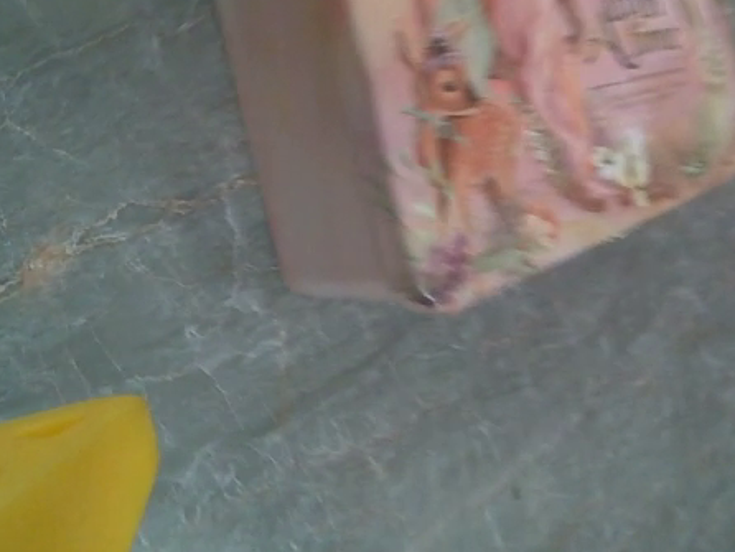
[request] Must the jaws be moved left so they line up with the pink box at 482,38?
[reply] Nope.
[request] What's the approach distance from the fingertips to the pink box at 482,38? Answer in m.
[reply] 0.145
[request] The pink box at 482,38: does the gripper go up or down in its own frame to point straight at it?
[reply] up
